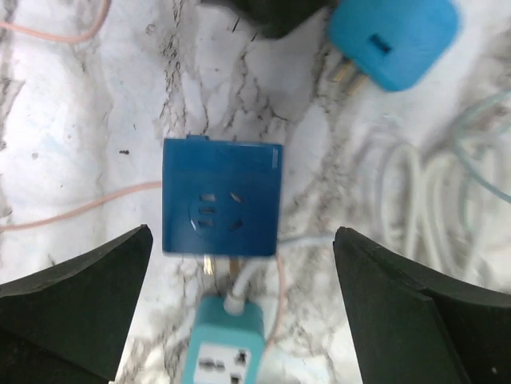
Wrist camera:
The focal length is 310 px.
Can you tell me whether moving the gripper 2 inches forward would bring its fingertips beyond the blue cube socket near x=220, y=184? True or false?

True.

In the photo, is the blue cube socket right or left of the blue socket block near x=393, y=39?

Left.

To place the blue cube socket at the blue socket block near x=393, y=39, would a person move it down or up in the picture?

Up.

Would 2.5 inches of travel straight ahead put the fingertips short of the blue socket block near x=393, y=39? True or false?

True.

